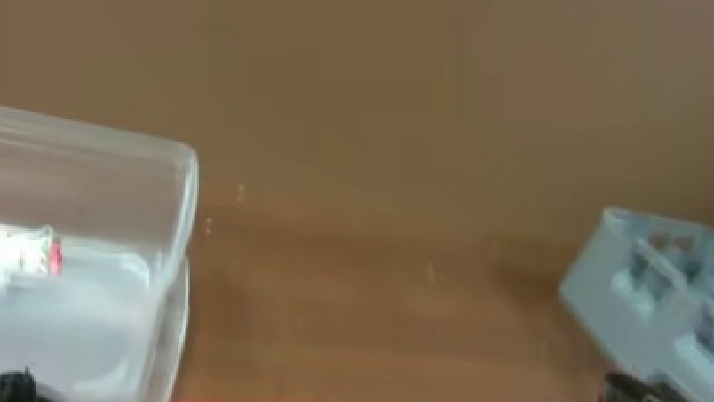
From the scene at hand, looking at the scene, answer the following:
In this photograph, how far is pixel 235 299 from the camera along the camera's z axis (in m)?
0.47

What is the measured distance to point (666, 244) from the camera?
2.116 ft

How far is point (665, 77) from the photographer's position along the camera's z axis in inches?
26.08

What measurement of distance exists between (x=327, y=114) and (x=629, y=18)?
334 mm

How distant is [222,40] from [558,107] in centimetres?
37.3

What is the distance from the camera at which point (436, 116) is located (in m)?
0.63

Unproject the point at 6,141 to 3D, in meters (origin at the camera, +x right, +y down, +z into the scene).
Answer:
(-0.263, -0.045, 0.415)

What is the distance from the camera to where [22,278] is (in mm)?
394

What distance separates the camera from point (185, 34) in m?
0.55

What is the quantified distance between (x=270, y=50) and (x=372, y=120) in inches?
5.14

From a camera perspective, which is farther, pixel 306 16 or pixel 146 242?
pixel 306 16

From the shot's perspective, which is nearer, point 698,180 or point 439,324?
point 439,324

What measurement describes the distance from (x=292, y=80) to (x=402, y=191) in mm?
182

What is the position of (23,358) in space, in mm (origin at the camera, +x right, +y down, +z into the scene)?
(-206, 97, 343)

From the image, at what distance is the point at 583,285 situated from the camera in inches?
24.18

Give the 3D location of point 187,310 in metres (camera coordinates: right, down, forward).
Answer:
(-0.129, 0.083, 0.429)

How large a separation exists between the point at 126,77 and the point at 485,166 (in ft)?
1.32

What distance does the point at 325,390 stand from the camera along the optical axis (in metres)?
0.41

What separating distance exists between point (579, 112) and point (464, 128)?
0.13 metres

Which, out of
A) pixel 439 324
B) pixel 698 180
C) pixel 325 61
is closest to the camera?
pixel 439 324

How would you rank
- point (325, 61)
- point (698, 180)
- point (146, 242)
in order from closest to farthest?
point (146, 242)
point (325, 61)
point (698, 180)

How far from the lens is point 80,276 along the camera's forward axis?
0.42 metres

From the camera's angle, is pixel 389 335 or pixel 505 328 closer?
pixel 389 335
